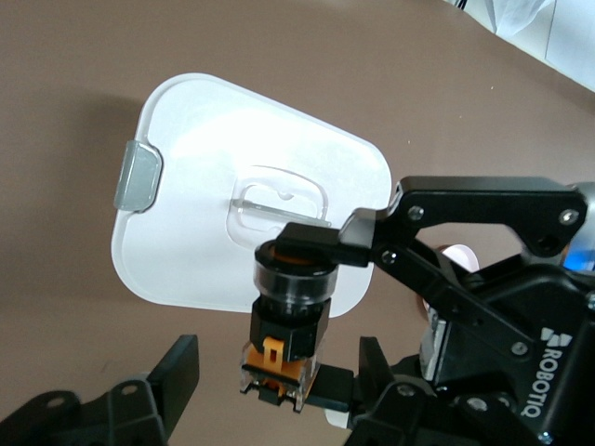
**Question:** Distance, the box lid at (201, 204) to the spot at pixel (255, 420)?
**Answer:** I get 42.3 centimeters.

**Question:** From the camera's point of view, is the spot at pixel (53, 53) or the spot at pixel (539, 359) farther away?
**Answer:** The spot at pixel (53, 53) is more distant.

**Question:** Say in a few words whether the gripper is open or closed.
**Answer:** It is open.

**Question:** Compared to the box lid at (201, 204), how much farther from the lens is the spot at pixel (341, 55)?
**Answer:** 24.0 centimeters behind.

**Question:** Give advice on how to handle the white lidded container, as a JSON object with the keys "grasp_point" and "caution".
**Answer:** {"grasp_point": "the raised handle in the recess on top of the lid, or the container's rim", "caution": "check that the grey side clip is fastened before lifting, and keep the container level"}

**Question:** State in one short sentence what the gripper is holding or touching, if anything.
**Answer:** Nothing is visibly held between the gripper's fingers.

